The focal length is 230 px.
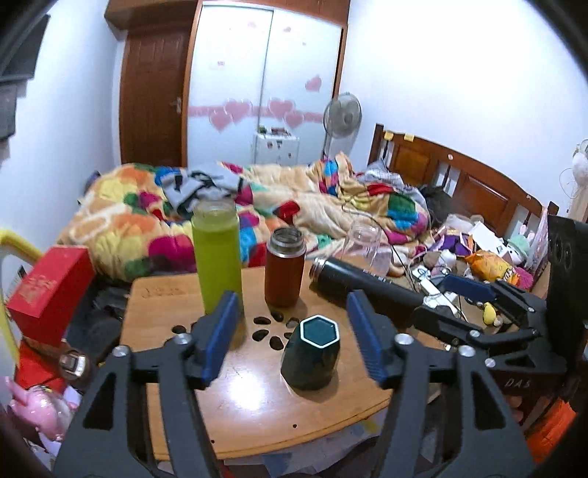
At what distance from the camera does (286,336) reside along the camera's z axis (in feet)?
1.045

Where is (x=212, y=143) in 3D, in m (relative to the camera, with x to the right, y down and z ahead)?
(-0.799, -0.917, 1.969)

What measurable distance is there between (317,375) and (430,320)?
0.160 meters

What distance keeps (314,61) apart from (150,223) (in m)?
2.267

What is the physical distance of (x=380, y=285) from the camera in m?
0.355

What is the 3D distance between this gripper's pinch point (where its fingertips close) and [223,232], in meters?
0.156

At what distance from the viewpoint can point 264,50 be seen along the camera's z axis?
5.275ft

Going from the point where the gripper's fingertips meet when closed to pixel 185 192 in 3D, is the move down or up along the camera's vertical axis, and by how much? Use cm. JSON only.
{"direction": "up", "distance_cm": 20.5}

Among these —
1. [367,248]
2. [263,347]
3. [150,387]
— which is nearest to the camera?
[150,387]

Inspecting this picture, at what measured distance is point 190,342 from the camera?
77mm

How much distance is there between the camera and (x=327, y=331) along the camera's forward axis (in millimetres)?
233

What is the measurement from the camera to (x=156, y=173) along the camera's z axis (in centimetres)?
94.0

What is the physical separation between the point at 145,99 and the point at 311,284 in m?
2.814

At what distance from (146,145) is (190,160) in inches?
32.74

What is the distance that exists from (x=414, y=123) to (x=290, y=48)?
143.8 centimetres

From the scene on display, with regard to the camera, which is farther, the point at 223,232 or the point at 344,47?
the point at 344,47

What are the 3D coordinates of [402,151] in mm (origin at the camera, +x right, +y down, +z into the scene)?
(789, -626, 1429)

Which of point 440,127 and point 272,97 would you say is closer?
point 440,127

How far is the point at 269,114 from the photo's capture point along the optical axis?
78.81 inches

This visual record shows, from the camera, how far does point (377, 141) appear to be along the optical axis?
164.5cm

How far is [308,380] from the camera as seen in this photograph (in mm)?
231

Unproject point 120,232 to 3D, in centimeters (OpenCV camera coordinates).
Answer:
(-47.3, -1.5, 48.0)

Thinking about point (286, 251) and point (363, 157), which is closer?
point (286, 251)

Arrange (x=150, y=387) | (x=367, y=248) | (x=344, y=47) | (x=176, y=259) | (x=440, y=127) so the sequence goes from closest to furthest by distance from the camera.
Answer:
(x=150, y=387) < (x=367, y=248) < (x=176, y=259) < (x=440, y=127) < (x=344, y=47)

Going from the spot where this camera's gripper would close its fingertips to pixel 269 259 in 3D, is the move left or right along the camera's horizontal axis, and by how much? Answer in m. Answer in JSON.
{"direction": "left", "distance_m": 0.037}

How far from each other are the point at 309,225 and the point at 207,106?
1.779 m

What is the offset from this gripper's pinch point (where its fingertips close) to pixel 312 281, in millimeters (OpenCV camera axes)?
(36, 51, 309)
